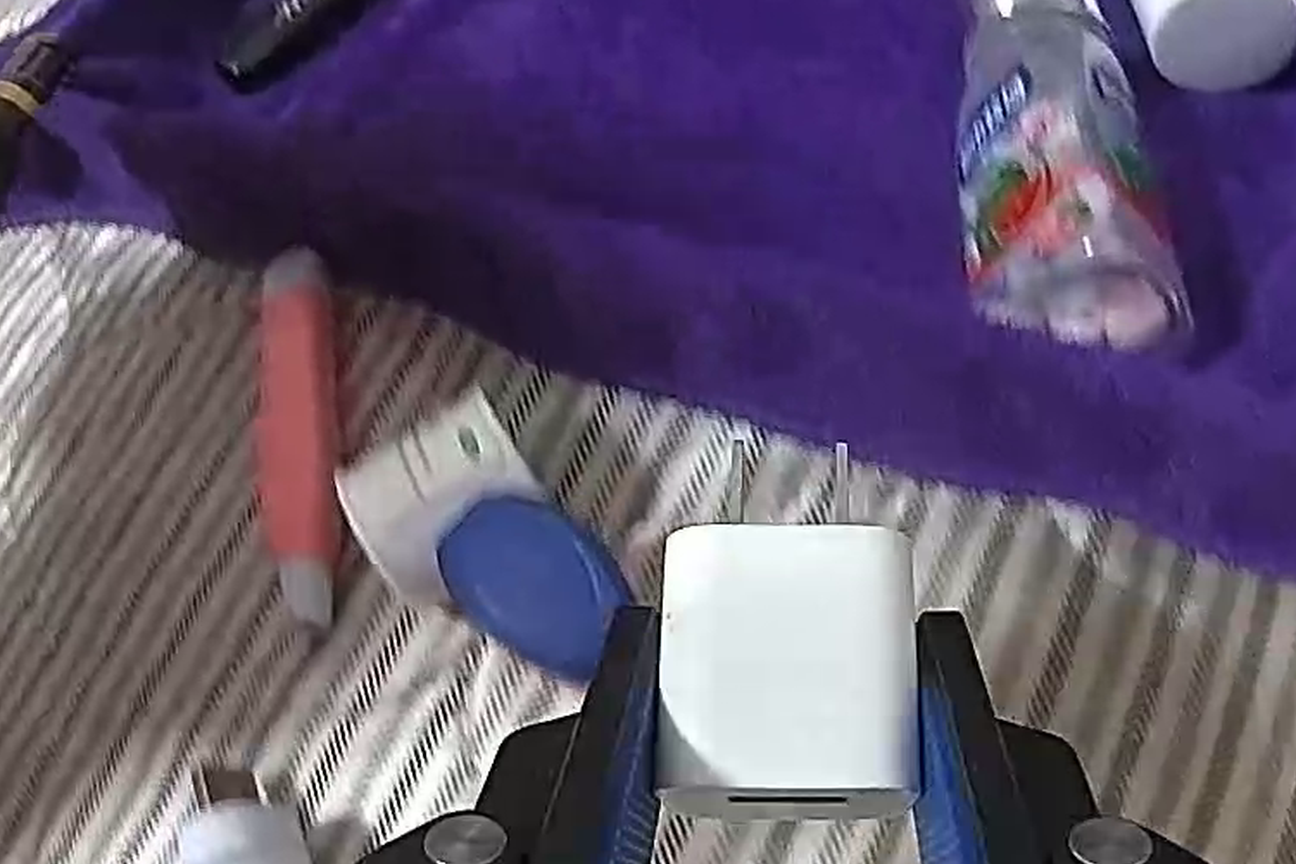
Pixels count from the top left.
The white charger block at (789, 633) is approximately 1 inch in width.
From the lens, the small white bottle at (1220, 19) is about 8 inches away.
